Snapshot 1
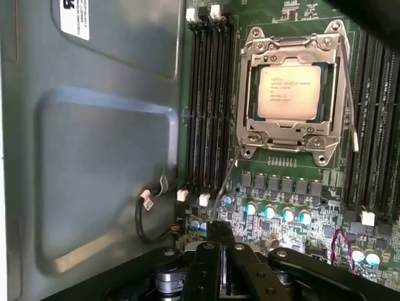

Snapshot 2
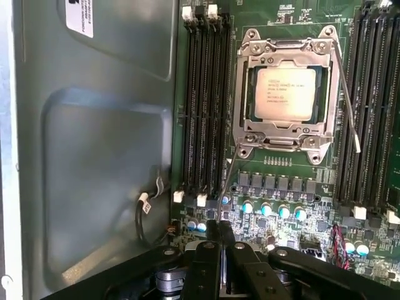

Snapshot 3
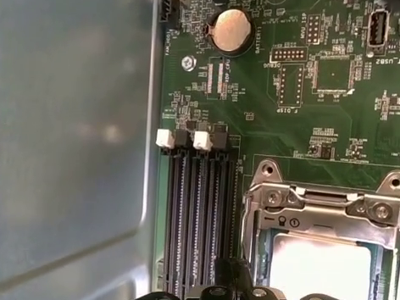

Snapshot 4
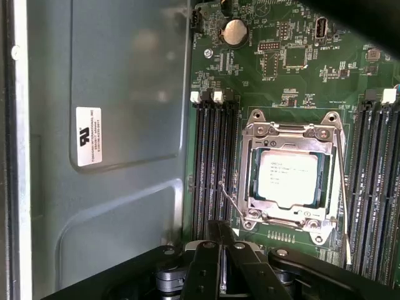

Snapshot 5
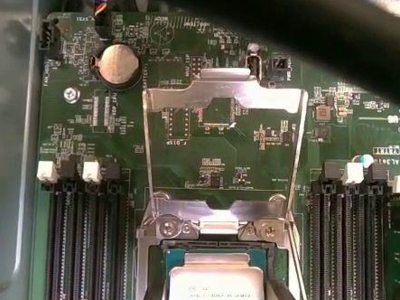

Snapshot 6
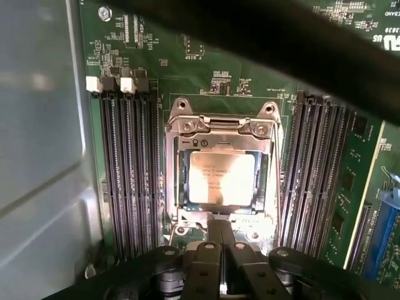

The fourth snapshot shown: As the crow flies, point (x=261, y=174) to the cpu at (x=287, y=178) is 0.021 metres.
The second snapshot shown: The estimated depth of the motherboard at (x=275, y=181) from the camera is 0.195 metres.
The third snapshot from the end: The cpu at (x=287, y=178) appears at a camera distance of 0.189 metres.
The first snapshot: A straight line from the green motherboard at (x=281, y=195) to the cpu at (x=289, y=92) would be 0.078 metres long.
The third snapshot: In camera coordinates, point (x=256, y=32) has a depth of 0.162 metres.
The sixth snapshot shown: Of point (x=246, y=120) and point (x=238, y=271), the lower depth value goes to point (x=238, y=271).
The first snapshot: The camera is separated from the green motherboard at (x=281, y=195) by 0.193 metres.
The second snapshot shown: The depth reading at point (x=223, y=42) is 0.195 metres.
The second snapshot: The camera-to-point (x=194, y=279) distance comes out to 0.083 metres.
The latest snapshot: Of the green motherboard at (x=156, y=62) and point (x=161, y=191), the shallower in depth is the green motherboard at (x=156, y=62).
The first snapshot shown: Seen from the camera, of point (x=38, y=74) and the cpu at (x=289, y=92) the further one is the cpu at (x=289, y=92).
